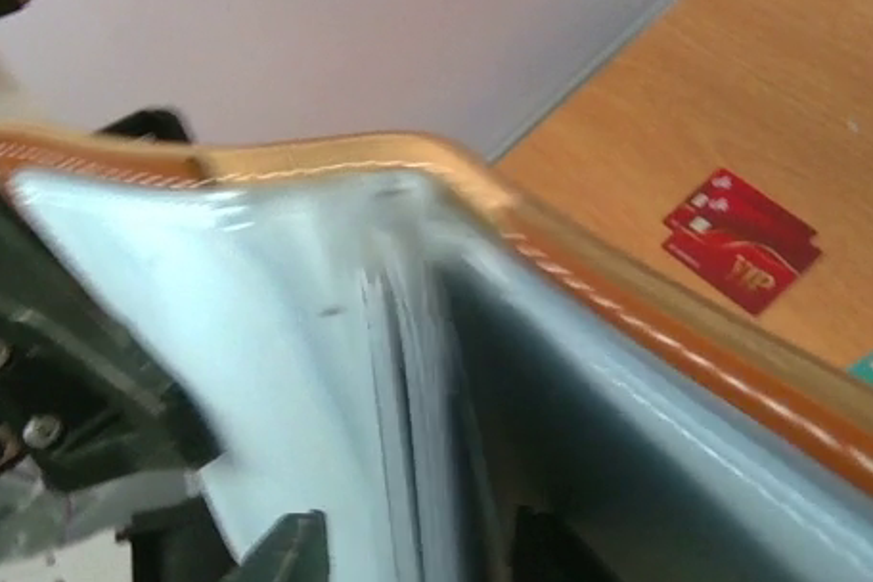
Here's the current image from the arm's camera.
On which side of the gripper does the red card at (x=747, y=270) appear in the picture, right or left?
right
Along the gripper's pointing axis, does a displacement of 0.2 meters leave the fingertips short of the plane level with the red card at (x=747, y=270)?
yes
